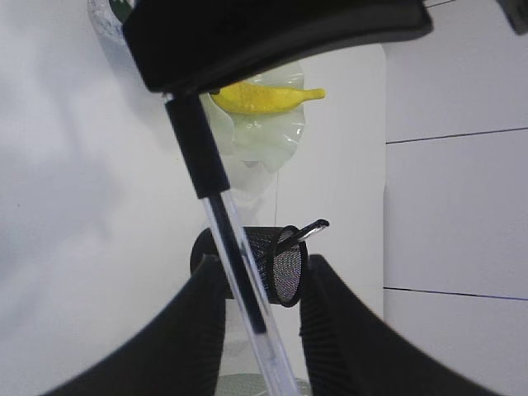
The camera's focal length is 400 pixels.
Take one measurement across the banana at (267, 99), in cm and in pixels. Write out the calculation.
True size ≈ 3.6 cm
Opposite edges: (266, 113), (269, 86)
Apparent size = sqrt((269 - 266)^2 + (113 - 86)^2) = 27 px
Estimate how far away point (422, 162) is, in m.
1.12
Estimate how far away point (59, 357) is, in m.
0.31
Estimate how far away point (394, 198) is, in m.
1.13
